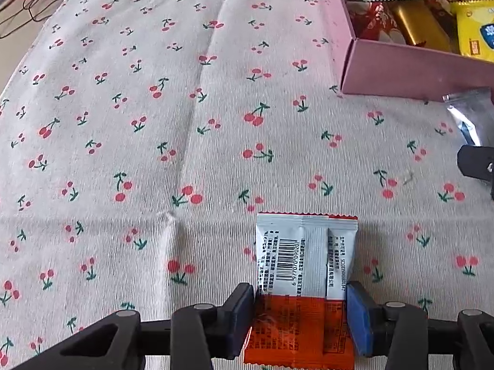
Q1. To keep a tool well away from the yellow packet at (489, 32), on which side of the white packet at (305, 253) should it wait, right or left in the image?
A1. left

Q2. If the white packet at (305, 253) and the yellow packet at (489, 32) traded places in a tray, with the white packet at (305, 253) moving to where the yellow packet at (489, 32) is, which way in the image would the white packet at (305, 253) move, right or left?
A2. right

